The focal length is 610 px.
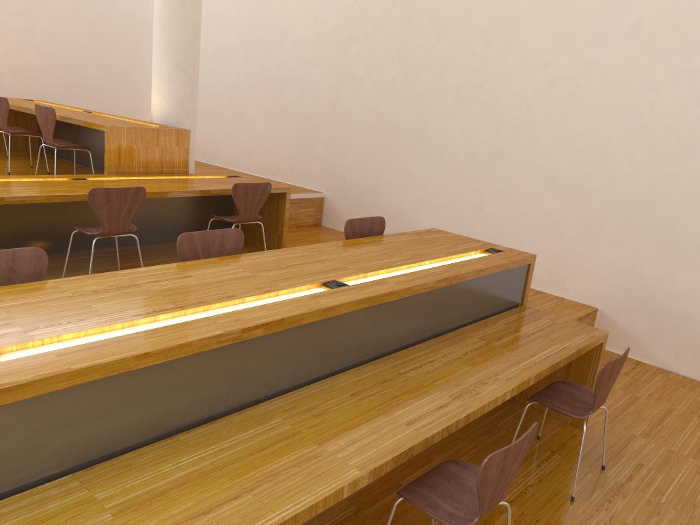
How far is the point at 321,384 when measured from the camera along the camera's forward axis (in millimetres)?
2384

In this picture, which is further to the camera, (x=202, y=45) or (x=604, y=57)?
(x=202, y=45)

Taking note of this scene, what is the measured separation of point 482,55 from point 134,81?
5.42 metres

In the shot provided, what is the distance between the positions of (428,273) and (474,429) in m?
1.02

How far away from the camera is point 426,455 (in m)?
3.08

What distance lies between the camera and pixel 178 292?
7.53 ft

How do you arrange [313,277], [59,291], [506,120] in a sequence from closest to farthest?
[59,291], [313,277], [506,120]

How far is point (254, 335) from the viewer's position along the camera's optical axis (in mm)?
2082

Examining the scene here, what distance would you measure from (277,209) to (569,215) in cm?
248

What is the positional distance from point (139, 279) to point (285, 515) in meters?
1.19

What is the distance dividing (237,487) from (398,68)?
4.98 m

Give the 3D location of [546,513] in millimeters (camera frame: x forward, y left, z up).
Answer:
(2739, -888, -1132)

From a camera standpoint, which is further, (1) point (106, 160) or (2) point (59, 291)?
(1) point (106, 160)

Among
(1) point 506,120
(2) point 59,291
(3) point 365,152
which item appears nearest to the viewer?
(2) point 59,291

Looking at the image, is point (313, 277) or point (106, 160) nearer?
point (313, 277)

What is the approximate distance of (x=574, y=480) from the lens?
2.84 m

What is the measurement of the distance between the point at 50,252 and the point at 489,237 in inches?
144

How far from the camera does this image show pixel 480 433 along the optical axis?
337 centimetres

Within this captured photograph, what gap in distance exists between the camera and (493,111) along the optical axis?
17.4 feet

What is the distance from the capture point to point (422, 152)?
5848mm

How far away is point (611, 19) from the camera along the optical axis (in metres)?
4.58

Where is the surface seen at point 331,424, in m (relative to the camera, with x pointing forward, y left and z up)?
(2.10, 0.06, -0.56)

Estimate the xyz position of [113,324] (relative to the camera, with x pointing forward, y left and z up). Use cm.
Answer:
(194, 75, -20)
